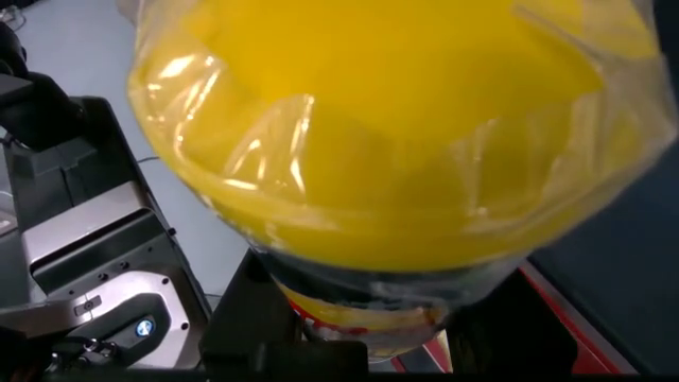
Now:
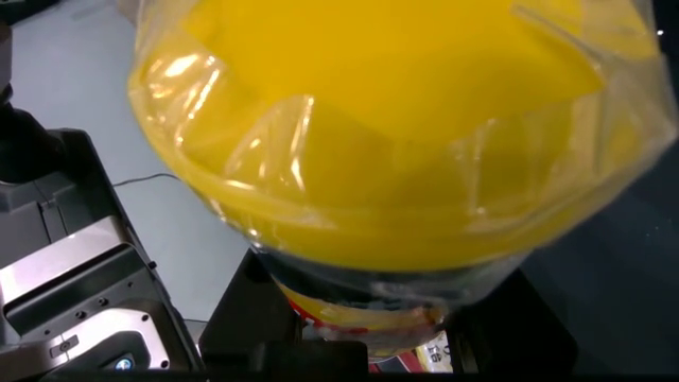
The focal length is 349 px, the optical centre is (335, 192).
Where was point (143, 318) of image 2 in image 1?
[164, 282]
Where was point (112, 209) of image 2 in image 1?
[132, 175]
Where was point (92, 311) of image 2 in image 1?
[114, 273]
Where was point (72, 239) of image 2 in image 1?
[94, 203]
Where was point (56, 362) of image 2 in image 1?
[80, 320]
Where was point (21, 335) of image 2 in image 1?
[47, 294]
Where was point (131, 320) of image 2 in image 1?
[151, 283]
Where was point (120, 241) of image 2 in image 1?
[140, 206]
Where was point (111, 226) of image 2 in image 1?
[132, 191]
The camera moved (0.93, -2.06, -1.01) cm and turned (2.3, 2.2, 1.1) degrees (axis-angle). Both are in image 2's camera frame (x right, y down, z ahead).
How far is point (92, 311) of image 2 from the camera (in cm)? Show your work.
Same point in image 1: (114, 273)
Lens distortion: small
Corrected for the turn = (114, 273) rotated by (-2.3, -2.2, -1.1) degrees = (94, 295)
Parallax in y = 295 - 311 = -16 px
Pixels from centre = 295 - 192 = 103 px
Depth = (focal length · move down - pixels from centre · move ahead) / parallax = (349 · (-2.06) - 103 · (-1.01)) / (-16) = (-718.94 - (-104.03)) / (-16) = -614.91 / (-16) = 38.4 cm
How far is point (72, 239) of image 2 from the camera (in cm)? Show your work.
Same point in image 1: (94, 203)
Lens distortion: small
Corrected for the turn = (94, 203) rotated by (-2.3, -2.2, -1.1) degrees = (73, 222)
Parallax in y = 222 - 239 = -17 px
Pixels from centre = 222 - 192 = 30 px
Depth = (focal length · move down - pixels from centre · move ahead) / parallax = (349 · (-2.06) - 30 · (-1.01)) / (-17) = (-718.94 - (-30.3)) / (-17) = -688.64 / (-17) = 40.5 cm
